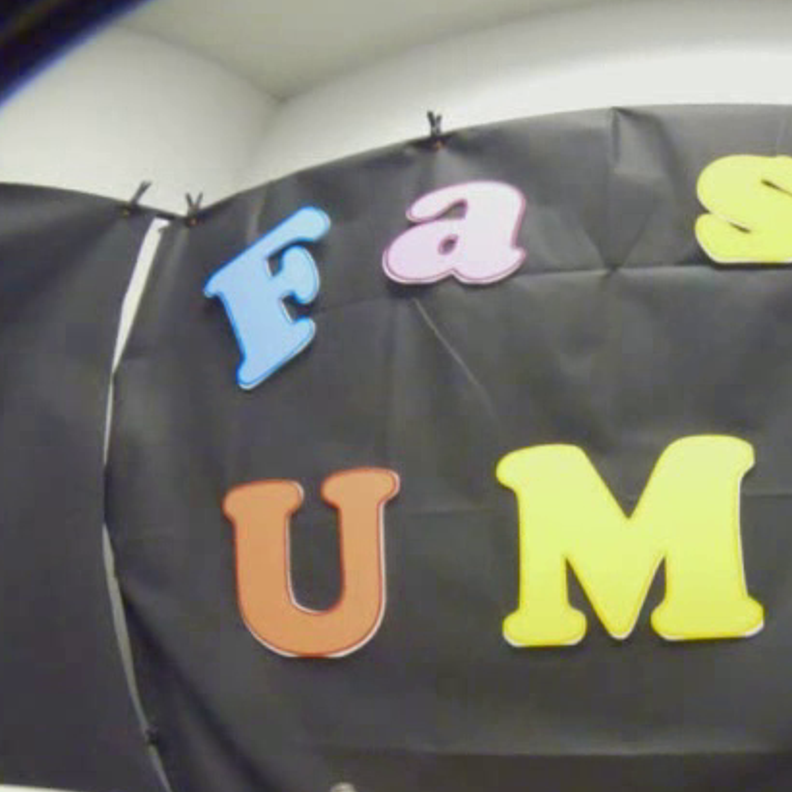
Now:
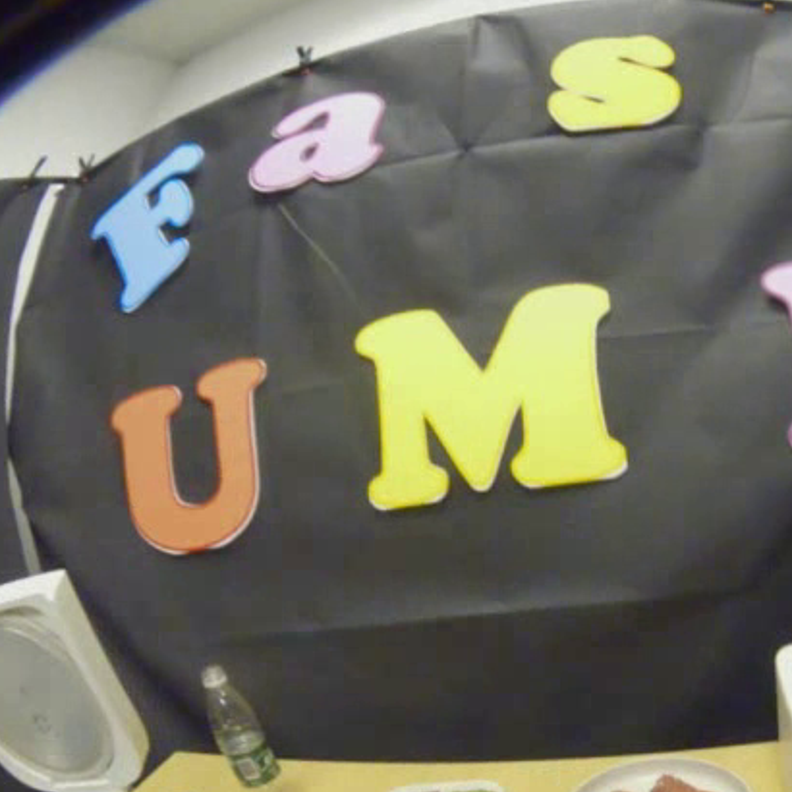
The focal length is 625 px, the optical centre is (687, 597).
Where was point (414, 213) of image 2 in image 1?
[560, 335]
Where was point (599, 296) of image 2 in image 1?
[745, 451]
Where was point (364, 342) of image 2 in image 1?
[505, 471]
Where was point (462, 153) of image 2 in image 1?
[609, 273]
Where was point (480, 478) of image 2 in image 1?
[618, 625]
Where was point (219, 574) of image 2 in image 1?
[335, 683]
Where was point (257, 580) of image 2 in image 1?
[376, 695]
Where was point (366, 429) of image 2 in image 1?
[503, 562]
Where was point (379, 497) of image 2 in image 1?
[514, 633]
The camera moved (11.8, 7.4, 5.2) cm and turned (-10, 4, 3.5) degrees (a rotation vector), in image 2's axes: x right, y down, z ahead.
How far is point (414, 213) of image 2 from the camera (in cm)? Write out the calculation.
Match in image 1: (560, 335)
Lens distortion: too large to triangulate
Depth by eye ≈ 64.9 cm
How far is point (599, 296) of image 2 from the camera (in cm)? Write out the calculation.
Match in image 1: (745, 451)
Lens distortion: too large to triangulate
Depth by eye ≈ 72.1 cm
